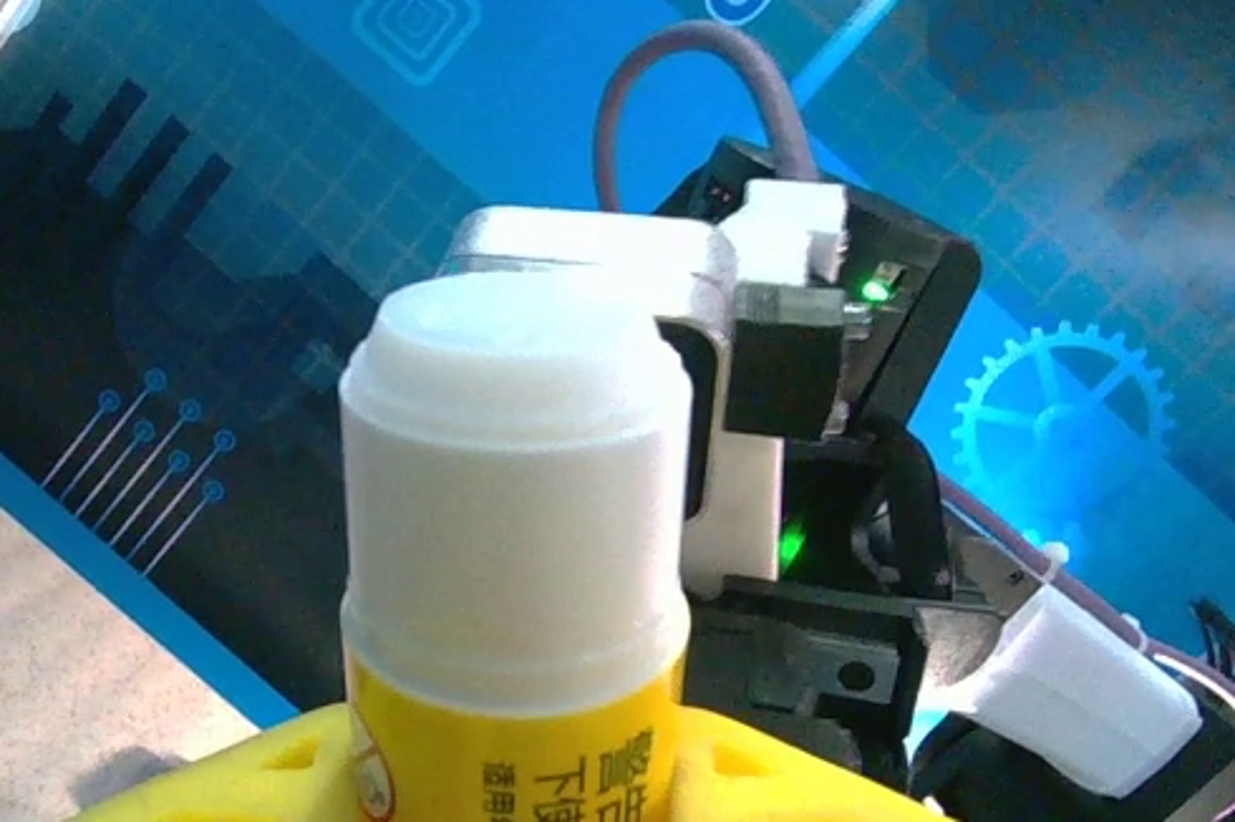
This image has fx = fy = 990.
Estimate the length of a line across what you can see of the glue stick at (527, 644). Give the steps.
True size: about 2.3 cm
Edge pixels: (346, 644), (684, 644)
Size in pixels = 684 - 346 = 338 px
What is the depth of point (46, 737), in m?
0.592
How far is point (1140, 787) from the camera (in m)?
0.380
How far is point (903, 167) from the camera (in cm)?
69.4
